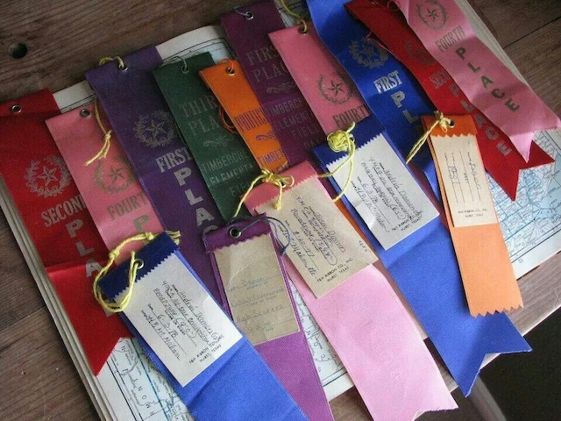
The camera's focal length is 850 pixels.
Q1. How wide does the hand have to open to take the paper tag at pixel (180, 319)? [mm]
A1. 47 mm

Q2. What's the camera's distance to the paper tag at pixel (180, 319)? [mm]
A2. 515 mm

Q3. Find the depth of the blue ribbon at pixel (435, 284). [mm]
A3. 547 mm

